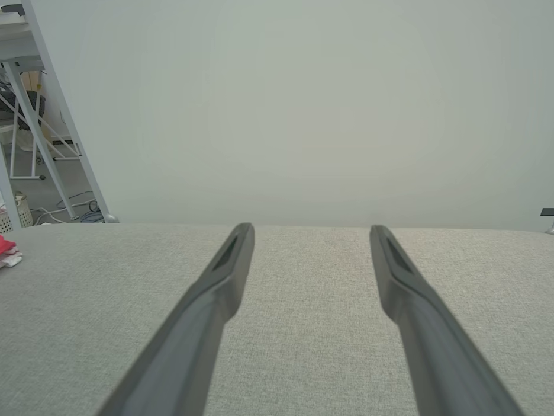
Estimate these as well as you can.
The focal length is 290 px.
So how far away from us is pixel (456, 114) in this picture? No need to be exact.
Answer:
About 55 cm.
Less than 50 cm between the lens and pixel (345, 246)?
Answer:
Yes.
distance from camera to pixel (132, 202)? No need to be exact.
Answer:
About 85 cm.
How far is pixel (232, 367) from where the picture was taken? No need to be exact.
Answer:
About 26 cm.
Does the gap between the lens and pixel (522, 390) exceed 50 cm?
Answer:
No.
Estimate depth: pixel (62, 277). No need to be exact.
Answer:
About 41 cm.
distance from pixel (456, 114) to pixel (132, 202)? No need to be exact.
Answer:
About 85 cm.
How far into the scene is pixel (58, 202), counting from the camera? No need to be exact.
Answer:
About 171 cm.
